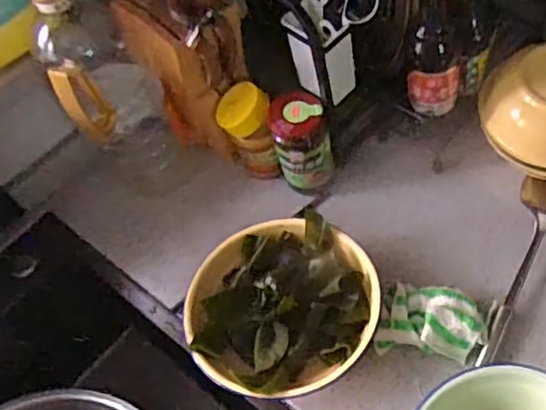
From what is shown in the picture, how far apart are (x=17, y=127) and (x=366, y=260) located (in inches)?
17.33

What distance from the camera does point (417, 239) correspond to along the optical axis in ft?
2.533

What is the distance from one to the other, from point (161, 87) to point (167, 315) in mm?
272

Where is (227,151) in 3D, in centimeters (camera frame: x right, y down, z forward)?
(-5.1, -6.8, 86.9)

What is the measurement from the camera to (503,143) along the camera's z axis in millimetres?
755

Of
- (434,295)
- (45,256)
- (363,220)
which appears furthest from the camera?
(45,256)

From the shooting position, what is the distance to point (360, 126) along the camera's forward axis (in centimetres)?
81.9

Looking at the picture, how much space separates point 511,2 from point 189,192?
0.497 metres

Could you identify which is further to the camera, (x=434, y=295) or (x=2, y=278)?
(x=2, y=278)

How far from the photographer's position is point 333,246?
2.340ft

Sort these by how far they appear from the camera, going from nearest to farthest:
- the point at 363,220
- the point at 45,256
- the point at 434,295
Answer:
1. the point at 434,295
2. the point at 363,220
3. the point at 45,256

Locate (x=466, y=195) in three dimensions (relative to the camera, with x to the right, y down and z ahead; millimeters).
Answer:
(251, -13, 783)

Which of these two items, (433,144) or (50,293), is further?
(50,293)

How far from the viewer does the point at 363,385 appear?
26.53 inches

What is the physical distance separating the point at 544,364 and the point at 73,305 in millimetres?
631

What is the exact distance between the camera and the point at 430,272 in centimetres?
73.9

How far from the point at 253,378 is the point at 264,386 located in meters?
0.017

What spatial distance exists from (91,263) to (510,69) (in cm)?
61.5

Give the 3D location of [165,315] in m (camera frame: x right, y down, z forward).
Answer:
(-0.120, 0.134, 0.792)

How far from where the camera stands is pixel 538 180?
2.471ft

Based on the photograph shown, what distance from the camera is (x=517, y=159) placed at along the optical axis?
75.2 cm

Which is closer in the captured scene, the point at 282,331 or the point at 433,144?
the point at 282,331

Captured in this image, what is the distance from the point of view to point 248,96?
775 millimetres
